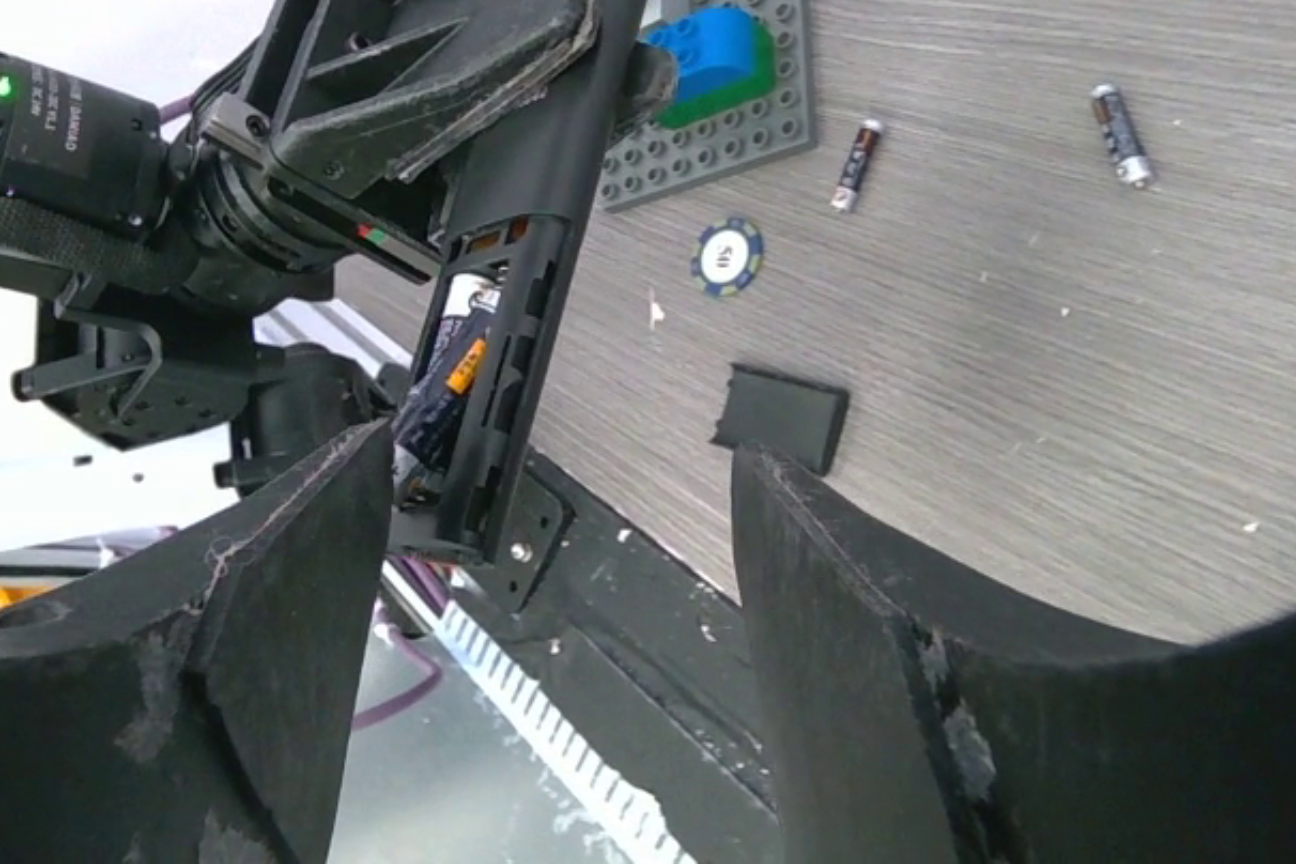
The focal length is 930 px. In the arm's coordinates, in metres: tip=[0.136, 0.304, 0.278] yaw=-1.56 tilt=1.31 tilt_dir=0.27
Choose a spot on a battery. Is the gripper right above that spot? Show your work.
Battery: at (1108, 103)
Spot straight below the gripper: (1075, 570)
Gap right in the image ≈ 0.042 m
Gap up in the image ≈ 0.169 m
Image right, in the arm's axes = (cos(yaw), sin(yaw)) = (cos(-1.56), sin(-1.56)) = (0.011, -1.000)
Image up, in the arm's axes = (-sin(yaw), cos(yaw)) = (1.000, 0.011)
Move = gap right × image right + gap up × image up = 0.042 × (0.011, -1.000) + 0.169 × (1.000, 0.011) = (0.169, -0.040) m
Target = tip + move = (0.136, 0.304) + (0.169, -0.040) = (0.305, 0.264) m
Length of the move = √(0.169² + (-0.040)²) = 0.174 m
Lined up (within 0.02 m)? 0.174 ≥ 0.02, so no
